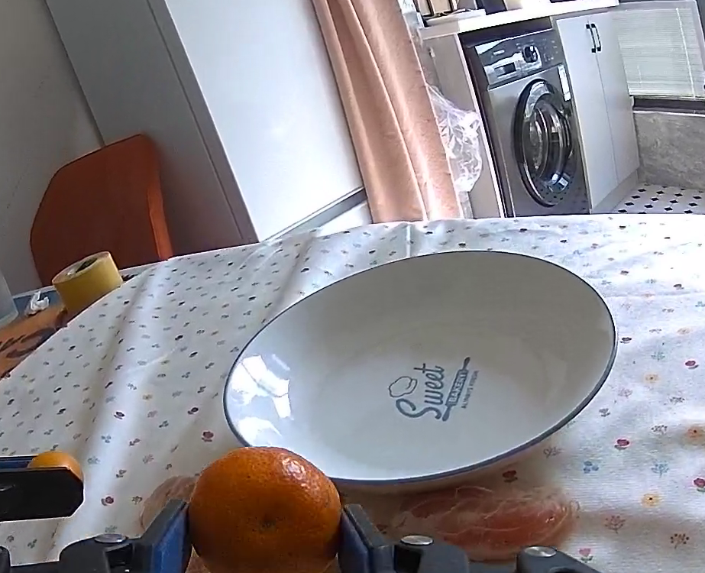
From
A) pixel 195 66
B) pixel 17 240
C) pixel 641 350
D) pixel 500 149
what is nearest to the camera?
pixel 641 350

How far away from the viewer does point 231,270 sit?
23.21 inches

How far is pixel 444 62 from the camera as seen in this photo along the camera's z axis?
155.8 centimetres

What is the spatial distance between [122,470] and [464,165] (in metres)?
1.372

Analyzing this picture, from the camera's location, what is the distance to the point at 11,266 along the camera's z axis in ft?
4.174

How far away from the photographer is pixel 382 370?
1.083 ft

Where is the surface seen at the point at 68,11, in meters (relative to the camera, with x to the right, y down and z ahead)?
(-0.669, -0.724, 1.186)

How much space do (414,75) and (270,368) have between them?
1.138 m

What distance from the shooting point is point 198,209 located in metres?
1.221

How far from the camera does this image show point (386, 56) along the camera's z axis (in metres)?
1.265

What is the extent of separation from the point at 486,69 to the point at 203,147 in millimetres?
940

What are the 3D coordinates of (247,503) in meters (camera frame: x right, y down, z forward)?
(-0.023, 0.047, 0.117)

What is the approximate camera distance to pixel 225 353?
0.418 metres

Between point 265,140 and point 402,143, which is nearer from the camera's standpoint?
point 265,140

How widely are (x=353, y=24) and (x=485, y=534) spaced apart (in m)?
1.217

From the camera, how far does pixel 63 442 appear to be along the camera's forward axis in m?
0.356

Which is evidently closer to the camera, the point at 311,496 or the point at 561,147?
the point at 311,496

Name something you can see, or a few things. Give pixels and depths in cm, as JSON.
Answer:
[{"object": "white bowl", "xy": [580, 301], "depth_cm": 29.2}]
